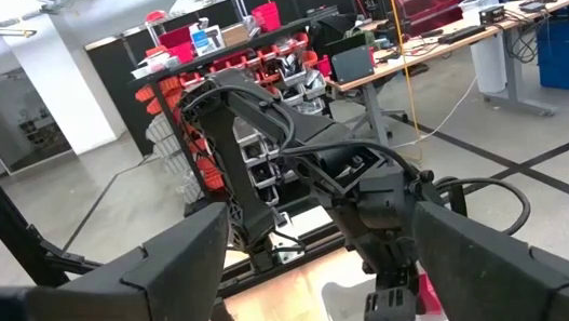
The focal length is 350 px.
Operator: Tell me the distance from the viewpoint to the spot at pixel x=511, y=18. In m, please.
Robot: approx. 2.305 meters
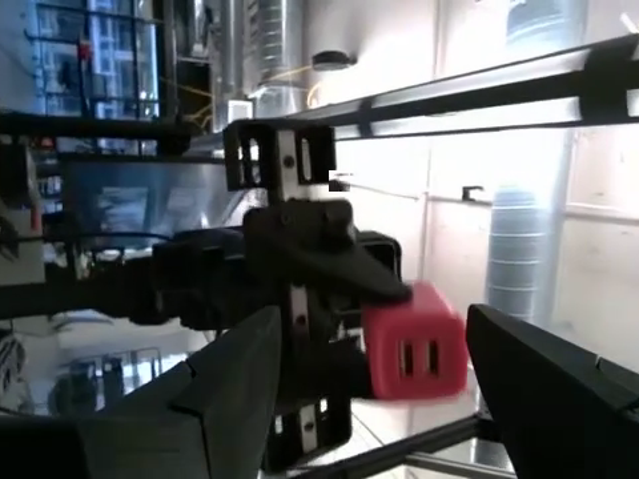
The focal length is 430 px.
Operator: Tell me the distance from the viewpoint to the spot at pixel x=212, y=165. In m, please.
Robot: approx. 0.988 meters
